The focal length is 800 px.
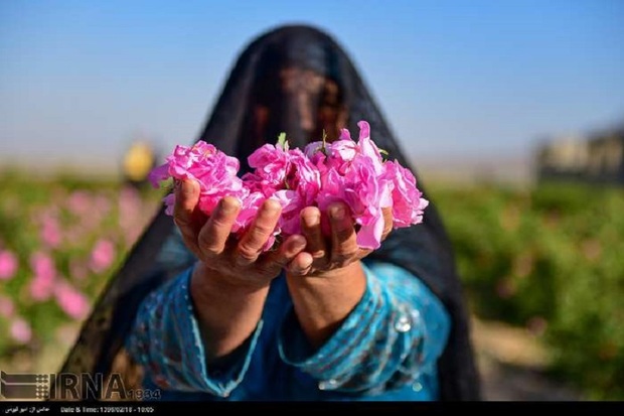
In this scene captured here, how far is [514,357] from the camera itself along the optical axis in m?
4.21

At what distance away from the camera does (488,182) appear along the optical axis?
1627 centimetres

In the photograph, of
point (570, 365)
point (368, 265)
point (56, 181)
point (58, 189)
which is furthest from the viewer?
point (56, 181)

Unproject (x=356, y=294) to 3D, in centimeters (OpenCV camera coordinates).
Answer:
(6, 12, 108)

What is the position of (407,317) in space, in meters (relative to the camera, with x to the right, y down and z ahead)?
(0.14, 0.16, 1.18)

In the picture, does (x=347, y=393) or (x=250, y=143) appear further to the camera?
(x=250, y=143)

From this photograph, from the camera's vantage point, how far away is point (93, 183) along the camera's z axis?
12.5 meters

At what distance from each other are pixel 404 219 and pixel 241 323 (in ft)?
1.13

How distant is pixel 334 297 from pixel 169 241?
43cm

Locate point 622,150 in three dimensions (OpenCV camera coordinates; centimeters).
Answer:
(628, -116, 1623)

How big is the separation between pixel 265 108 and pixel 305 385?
1.72 ft

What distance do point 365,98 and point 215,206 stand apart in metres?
0.74

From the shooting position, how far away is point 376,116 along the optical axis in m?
1.44

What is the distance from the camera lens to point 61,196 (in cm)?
587

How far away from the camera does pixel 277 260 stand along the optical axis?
850mm

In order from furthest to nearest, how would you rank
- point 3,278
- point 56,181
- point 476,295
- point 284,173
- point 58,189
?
point 56,181 > point 58,189 > point 476,295 > point 3,278 > point 284,173

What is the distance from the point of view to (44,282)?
297 cm

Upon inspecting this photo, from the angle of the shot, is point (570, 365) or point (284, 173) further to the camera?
point (570, 365)

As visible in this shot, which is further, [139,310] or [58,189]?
[58,189]

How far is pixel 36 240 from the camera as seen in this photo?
155 inches

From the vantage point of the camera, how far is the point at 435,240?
4.73 ft

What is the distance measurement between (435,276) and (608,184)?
14.9 m

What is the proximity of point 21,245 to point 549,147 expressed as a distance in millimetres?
21563
